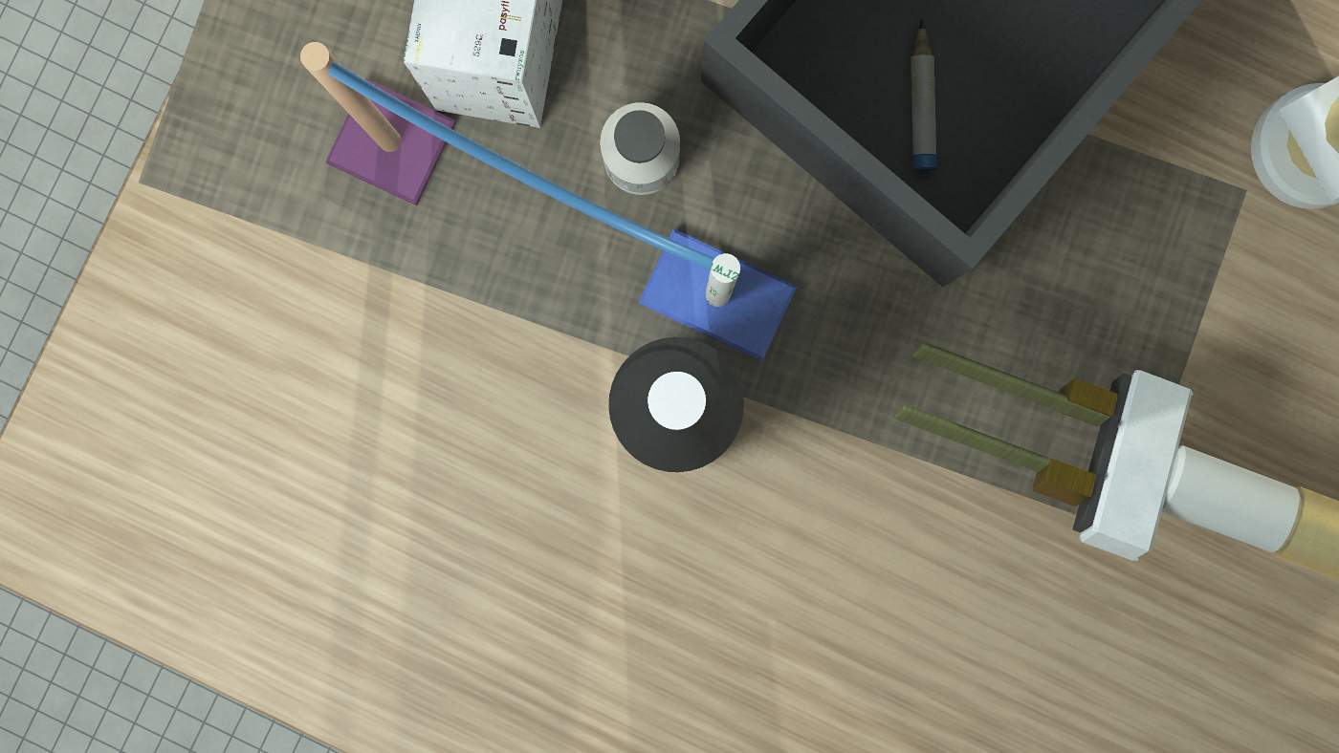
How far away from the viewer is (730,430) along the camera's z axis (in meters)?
1.528

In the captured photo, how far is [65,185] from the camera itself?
2.678 metres

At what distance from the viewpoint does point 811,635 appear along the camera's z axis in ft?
5.648

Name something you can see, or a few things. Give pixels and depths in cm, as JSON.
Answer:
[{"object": "bottle", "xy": [676, 404], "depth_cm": 142.5}]

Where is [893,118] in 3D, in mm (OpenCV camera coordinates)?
(141, -162, 1728)

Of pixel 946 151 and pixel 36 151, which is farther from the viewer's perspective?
pixel 36 151

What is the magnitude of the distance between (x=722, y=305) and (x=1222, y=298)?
31.6 cm

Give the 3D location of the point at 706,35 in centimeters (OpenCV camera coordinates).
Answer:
(2.3, -21.5, 173.2)

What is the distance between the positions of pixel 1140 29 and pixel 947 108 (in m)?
0.131

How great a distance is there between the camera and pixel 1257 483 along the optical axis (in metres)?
1.627

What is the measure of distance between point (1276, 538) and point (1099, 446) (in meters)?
0.117

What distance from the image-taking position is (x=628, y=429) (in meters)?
1.521

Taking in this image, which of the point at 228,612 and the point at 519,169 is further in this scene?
the point at 228,612

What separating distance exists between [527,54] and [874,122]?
29.2 centimetres

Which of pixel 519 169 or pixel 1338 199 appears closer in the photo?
pixel 519 169

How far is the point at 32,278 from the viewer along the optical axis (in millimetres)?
2675

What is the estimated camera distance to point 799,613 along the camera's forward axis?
172.2 cm

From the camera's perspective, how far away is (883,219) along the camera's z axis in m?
1.656
